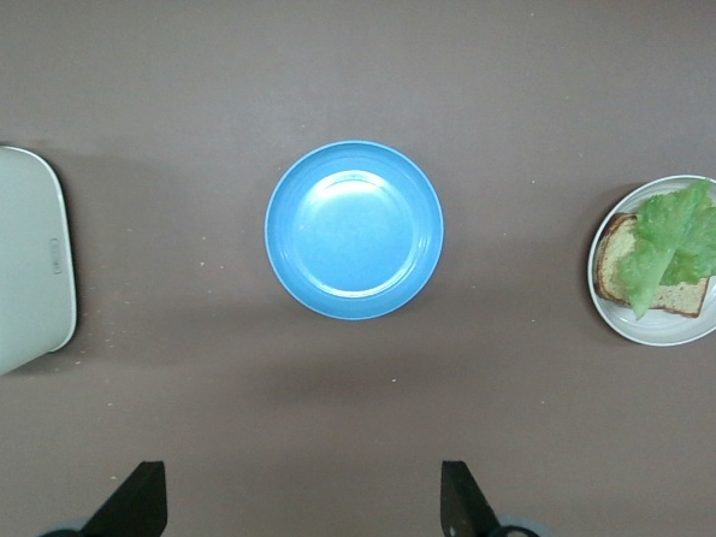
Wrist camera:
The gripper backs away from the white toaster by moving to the right.
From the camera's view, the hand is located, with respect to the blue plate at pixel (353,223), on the left.
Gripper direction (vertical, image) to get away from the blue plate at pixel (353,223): down.
